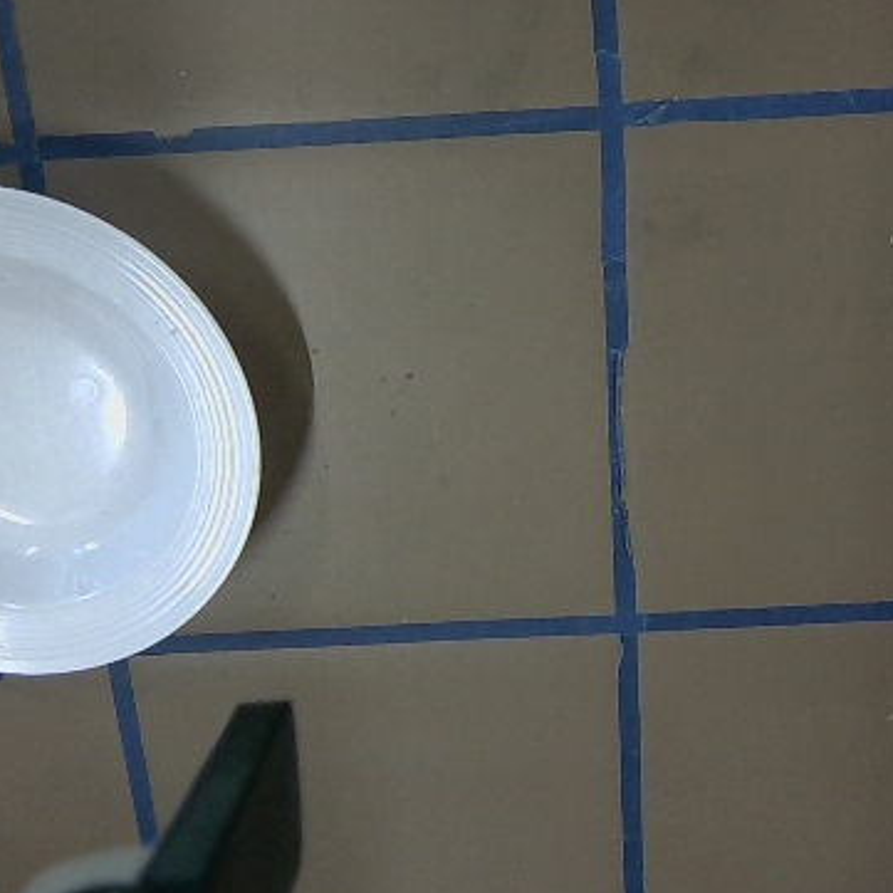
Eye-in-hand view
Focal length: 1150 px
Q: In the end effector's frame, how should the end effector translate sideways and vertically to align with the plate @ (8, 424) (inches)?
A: left 10.0 inches, then down 1.3 inches
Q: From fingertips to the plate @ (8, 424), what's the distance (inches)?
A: 17.0 inches
